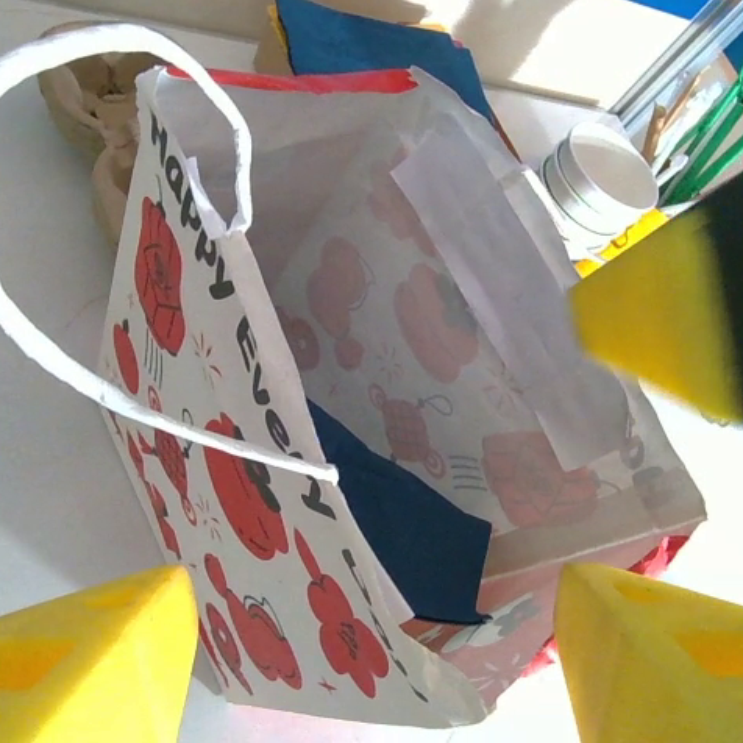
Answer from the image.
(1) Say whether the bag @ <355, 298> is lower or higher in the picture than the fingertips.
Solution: higher
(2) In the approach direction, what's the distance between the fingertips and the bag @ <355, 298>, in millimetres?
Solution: approx. 251mm
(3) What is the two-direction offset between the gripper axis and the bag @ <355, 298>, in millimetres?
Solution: left by 9mm, down by 40mm
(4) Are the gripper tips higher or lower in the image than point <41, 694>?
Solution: higher
